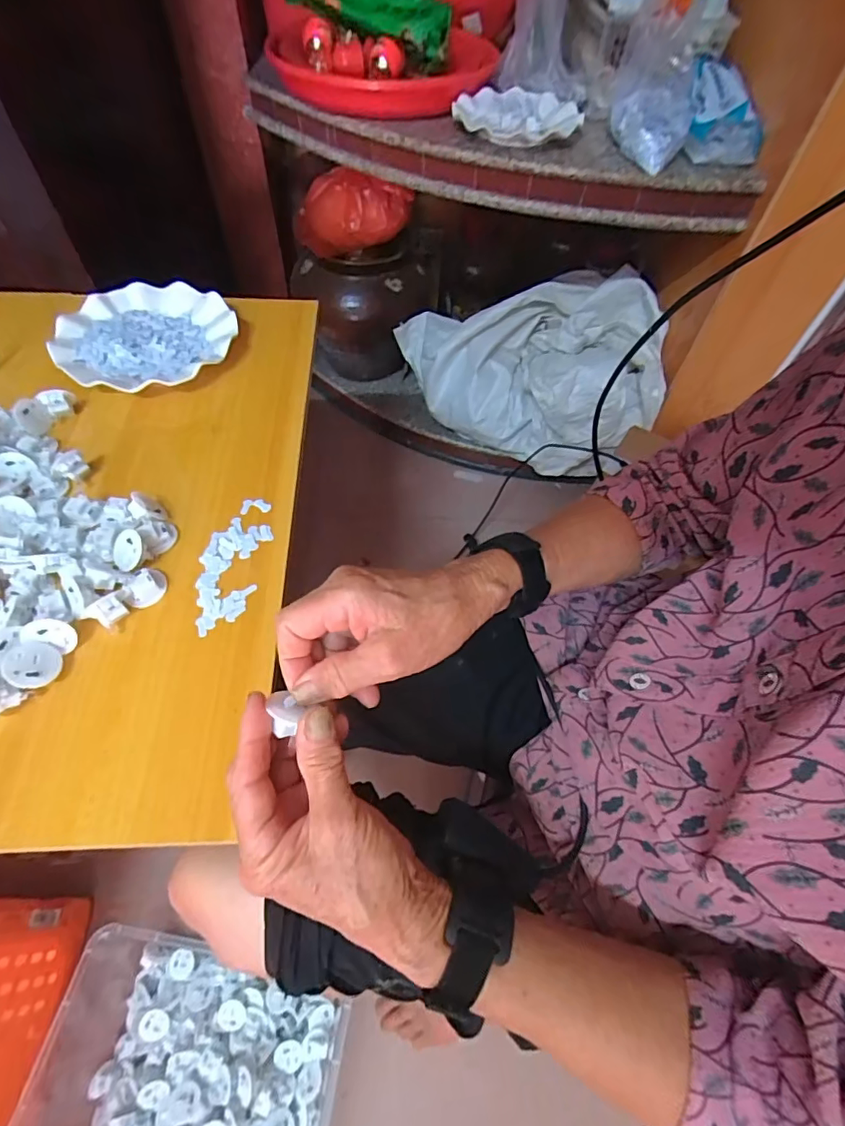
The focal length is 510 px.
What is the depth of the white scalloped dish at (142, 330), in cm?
56.0
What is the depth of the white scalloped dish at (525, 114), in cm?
72.6
